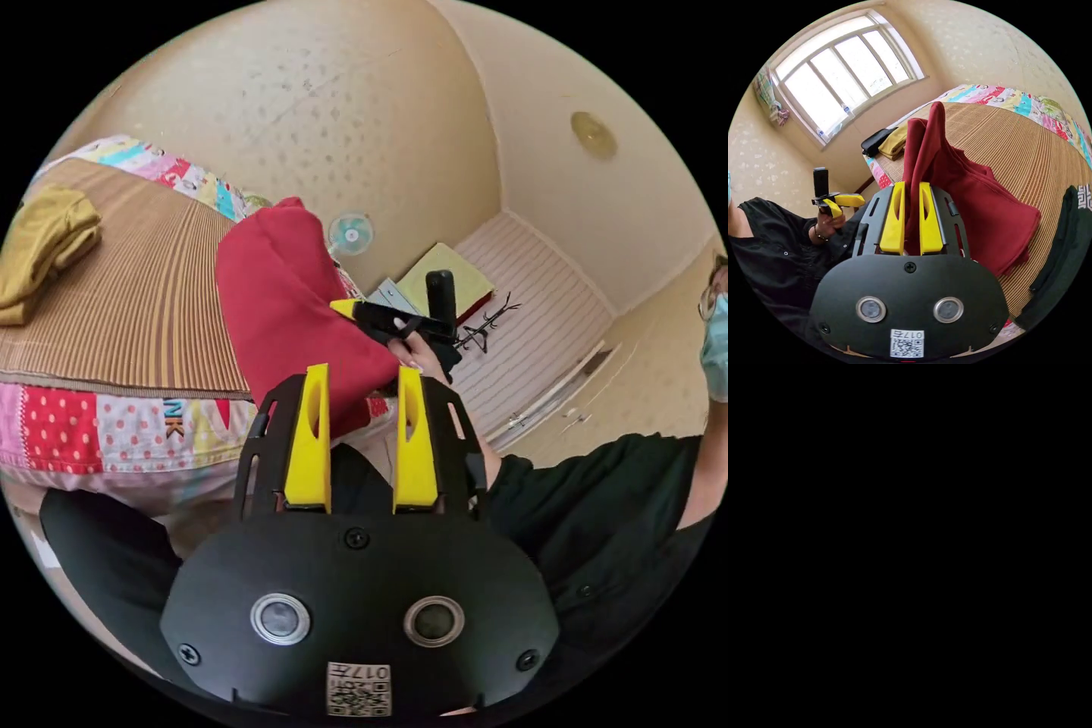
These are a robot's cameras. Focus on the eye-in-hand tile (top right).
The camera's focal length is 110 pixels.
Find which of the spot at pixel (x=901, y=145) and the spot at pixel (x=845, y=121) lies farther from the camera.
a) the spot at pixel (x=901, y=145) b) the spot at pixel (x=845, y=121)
b
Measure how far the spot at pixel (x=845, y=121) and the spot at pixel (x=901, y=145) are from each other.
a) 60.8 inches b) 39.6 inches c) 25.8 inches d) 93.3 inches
a
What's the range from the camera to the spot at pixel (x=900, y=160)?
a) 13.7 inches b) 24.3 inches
b
